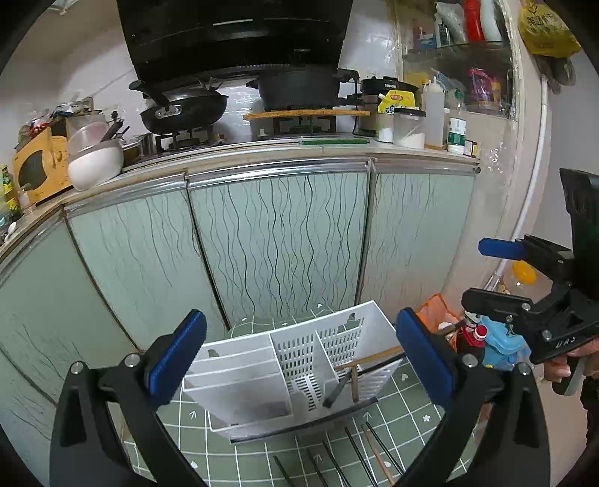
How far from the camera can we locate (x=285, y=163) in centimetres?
50.0

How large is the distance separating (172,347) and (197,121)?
2.485ft

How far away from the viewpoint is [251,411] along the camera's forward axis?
0.742ft

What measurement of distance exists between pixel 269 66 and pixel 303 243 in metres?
0.801

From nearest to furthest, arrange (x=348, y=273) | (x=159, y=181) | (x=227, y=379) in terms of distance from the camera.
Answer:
(x=227, y=379)
(x=159, y=181)
(x=348, y=273)

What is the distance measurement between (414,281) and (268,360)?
2.375 ft

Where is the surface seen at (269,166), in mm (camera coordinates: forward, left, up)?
(498, 68, 188)

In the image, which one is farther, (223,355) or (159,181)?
(159,181)

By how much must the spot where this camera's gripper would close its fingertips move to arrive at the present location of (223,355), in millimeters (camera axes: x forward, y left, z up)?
(97, 84, -84)

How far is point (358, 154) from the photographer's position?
0.515 metres

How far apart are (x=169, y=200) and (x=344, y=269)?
52.8cm

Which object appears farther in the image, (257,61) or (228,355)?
(257,61)

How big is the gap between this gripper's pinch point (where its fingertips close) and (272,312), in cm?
63.5

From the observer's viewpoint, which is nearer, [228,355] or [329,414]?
[228,355]

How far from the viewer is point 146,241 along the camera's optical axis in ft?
1.721

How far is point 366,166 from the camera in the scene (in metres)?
0.530

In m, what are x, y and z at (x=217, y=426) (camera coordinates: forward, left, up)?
(0.210, 0.101, -0.220)

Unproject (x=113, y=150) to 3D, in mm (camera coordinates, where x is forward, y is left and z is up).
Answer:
(431, 508, 271)

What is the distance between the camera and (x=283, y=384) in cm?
20.6

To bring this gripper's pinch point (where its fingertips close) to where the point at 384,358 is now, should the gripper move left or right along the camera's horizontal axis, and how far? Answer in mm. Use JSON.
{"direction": "right", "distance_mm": 103}

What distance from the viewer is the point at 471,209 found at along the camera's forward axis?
0.655 meters

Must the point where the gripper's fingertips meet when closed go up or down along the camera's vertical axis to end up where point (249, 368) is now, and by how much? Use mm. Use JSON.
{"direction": "down", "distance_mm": 84}

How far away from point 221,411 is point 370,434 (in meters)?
0.235

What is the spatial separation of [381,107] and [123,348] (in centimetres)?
135.8

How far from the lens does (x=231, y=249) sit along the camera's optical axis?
59.0 centimetres

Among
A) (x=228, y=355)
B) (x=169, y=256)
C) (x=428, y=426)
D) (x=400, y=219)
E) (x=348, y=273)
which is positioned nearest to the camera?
(x=228, y=355)

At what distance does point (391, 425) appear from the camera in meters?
0.271
